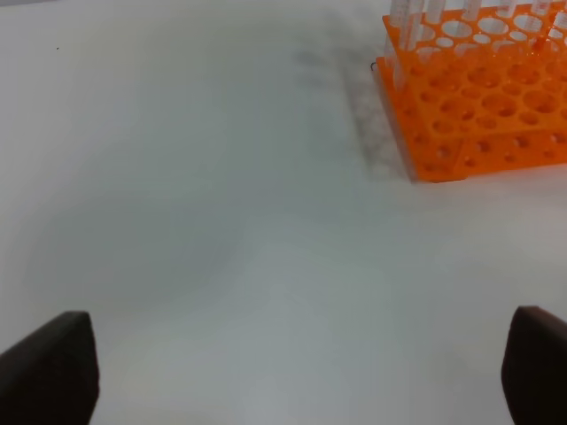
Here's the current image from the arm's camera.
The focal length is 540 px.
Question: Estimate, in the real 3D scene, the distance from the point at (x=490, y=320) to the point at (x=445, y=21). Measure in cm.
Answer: 26.8

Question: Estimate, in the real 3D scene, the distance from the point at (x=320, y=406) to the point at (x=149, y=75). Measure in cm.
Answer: 36.4

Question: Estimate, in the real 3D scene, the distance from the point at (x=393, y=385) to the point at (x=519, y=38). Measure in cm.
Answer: 34.1

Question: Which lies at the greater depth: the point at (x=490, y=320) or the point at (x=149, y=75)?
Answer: point at (x=149, y=75)

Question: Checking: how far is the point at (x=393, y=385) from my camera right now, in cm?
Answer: 35.3

